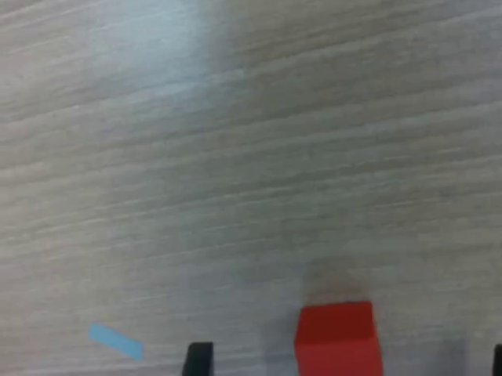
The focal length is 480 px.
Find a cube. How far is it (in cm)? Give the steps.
Location: (337, 337)
Endpoints: (296, 338), (377, 338)
Apparent size = 377 − 296 = 81 px
Actual size ≈ 2.5 cm
Distance = focal length × actual size / apparent size = 480 × 2.5 / 81 = 14.8 cm
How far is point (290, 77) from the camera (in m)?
0.157
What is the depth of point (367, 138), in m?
0.157
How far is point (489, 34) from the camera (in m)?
0.144
